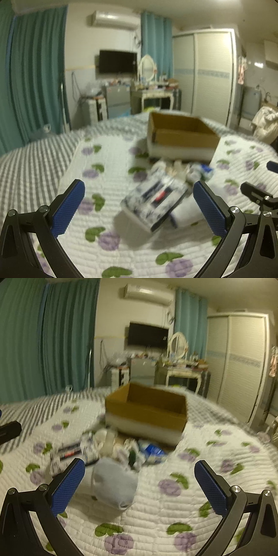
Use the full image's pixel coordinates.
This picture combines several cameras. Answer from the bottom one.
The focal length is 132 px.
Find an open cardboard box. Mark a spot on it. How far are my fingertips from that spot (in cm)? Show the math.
Where the fingertips would meet: at (141, 457), depth ~ 12.9 cm
Open cardboard box: at (149, 410), depth ~ 31.4 cm
Forward = object depth - fingertip depth = 31.4 - 12.9 = 18.5 cm
Right of the fingertips ~ 2.1 cm
Down from the fingertips ~ -6.1 cm
Straight-line distance = sqrt(forward**2 + right**2 + down**2) = sqrt(18.5**2 + 2.1**2 + (-6.1)**2) = 19.6 cm
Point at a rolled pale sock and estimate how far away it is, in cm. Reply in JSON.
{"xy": [114, 483], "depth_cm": 18.9}
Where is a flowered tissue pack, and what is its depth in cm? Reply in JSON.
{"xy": [72, 451], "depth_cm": 23.6}
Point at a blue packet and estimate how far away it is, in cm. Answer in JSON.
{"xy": [153, 449], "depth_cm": 30.7}
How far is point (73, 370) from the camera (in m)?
1.880
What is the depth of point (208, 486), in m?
0.076
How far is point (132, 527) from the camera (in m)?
0.164
